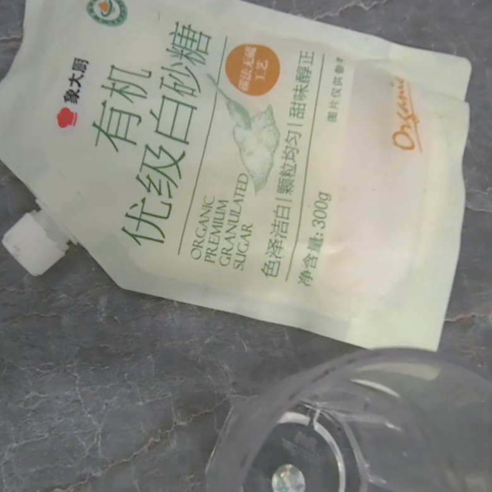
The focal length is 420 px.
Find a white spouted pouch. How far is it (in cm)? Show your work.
Pixel: (238, 144)
Edges: (195, 303), (270, 10)
Apparent size = √((270 − 195)² + (303 − 10)²) = 302 px
True size ≈ 13.6 cm
Depth = focal length × true size / apparent size = 420 × 13.6 / 302 = 18.9 cm
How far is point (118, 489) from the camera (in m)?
0.164
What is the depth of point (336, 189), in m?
0.182
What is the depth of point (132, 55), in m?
0.184
